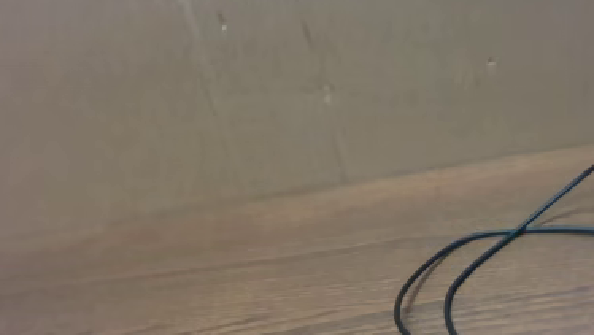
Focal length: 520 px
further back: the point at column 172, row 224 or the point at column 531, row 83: The point at column 172, row 224.
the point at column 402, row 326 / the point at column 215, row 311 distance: 19.1 centimetres.
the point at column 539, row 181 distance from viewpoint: 51.5 centimetres.
